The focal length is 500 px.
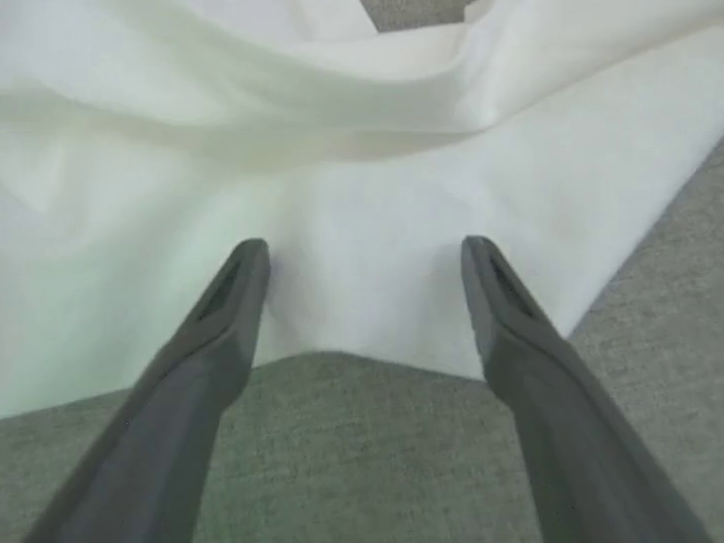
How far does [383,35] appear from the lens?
12.7cm

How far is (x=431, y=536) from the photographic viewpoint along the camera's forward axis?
0.109 m

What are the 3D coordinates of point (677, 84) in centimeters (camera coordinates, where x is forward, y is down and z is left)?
(12.2, -4.8, -8.0)

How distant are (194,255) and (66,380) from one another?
0.135 ft

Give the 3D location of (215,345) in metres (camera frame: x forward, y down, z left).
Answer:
(0.081, 0.012, 0.024)

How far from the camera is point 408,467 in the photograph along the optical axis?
111mm

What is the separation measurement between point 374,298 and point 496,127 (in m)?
0.054

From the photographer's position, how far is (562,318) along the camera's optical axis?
4.51 inches

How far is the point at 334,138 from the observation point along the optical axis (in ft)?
0.408

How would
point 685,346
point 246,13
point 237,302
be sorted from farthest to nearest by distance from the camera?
point 246,13 > point 685,346 > point 237,302

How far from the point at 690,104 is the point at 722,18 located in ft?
0.088

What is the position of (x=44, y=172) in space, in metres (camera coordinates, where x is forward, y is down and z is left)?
(0.117, -0.024, 0.079)

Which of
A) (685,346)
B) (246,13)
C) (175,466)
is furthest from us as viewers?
(246,13)

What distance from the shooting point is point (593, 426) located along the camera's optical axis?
7.0 centimetres

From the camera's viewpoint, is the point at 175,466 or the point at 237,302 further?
the point at 237,302

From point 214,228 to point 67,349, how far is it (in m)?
0.044

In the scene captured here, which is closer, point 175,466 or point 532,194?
point 175,466

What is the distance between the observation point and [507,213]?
121mm

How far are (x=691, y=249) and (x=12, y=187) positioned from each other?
0.162m

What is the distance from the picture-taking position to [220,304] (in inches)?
3.62

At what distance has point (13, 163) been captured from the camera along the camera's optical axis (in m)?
0.116

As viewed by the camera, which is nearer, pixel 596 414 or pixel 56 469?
pixel 596 414

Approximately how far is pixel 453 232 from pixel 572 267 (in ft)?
0.093
